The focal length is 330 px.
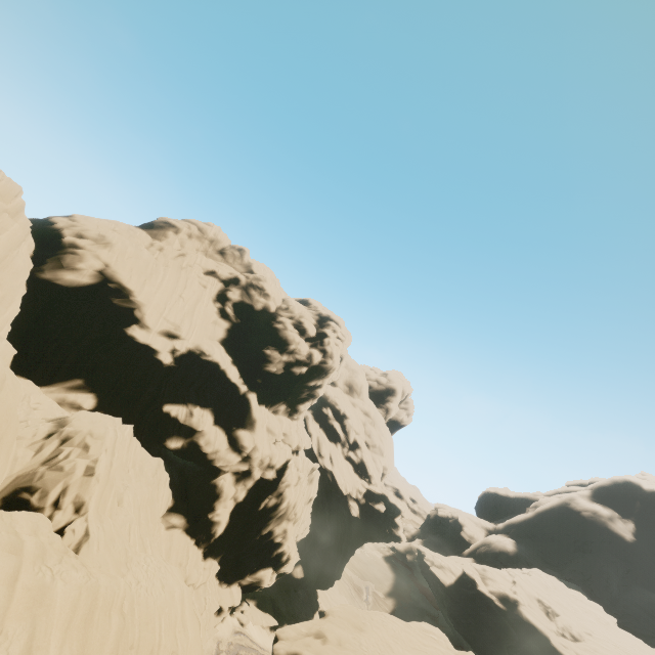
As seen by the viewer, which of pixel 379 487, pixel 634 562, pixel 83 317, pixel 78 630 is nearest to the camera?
pixel 78 630

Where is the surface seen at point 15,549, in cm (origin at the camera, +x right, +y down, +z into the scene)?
(-985, 700, 1035)

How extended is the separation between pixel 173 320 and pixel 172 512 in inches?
731

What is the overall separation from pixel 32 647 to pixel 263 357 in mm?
32158

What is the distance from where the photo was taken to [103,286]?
30953 mm

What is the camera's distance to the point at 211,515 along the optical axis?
102 feet

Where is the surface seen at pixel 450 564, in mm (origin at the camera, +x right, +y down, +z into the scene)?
(22170, 42592, 58875)

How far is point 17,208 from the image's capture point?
2634 centimetres

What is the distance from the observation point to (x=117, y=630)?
35.3ft

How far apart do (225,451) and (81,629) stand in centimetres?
2446

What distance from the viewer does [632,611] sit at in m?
61.1

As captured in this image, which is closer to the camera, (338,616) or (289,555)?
(338,616)

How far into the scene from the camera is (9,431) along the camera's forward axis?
14.8m

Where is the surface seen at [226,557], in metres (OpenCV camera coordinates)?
(-10.61, 24.18, 34.47)

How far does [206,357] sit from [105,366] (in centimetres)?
921

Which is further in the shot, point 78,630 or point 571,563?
point 571,563

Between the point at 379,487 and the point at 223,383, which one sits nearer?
the point at 223,383

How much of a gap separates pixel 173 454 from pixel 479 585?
52.3 metres

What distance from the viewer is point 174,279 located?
38.1m

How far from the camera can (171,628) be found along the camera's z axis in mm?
15539

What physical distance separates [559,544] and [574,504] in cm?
1048

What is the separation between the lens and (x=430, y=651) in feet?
98.9

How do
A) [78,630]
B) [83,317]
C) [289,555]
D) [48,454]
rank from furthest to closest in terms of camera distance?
[289,555] → [83,317] → [48,454] → [78,630]
